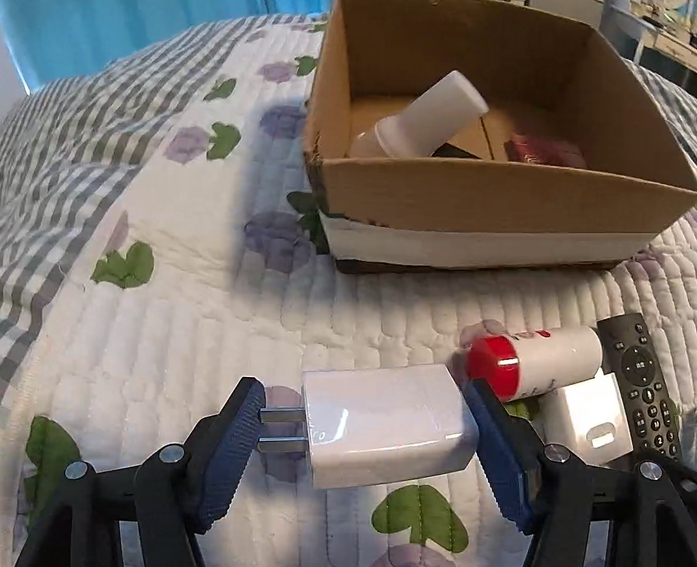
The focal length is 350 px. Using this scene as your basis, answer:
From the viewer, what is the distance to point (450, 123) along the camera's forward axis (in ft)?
0.612

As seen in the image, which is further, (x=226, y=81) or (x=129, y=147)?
(x=226, y=81)

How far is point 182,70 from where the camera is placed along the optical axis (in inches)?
12.01

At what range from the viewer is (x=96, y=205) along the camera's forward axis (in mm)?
169

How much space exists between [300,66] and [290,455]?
0.347 metres

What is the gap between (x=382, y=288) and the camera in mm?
212

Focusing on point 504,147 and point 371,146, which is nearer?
point 371,146

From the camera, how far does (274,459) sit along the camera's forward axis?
0.150m

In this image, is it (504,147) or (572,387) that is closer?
(572,387)

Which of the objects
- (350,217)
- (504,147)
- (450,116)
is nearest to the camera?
(350,217)

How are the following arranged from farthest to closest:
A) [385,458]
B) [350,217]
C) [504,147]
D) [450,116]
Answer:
1. [504,147]
2. [450,116]
3. [350,217]
4. [385,458]

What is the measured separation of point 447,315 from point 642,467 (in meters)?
0.149

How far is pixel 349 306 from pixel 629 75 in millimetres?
265

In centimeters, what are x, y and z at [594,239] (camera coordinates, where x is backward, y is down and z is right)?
(-16.5, -2.6, 14.0)

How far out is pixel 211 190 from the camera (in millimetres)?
213

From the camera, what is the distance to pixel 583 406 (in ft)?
0.496

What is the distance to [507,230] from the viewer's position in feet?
0.525

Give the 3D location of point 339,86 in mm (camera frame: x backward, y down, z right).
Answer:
(-206, -129, -7)

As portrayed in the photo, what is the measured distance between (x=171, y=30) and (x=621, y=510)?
5.132 ft

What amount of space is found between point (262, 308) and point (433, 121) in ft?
0.479

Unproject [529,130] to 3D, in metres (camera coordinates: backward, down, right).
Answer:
(-0.263, -0.137, 0.159)

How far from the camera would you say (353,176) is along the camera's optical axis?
131 mm

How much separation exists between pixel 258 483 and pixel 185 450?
88 millimetres
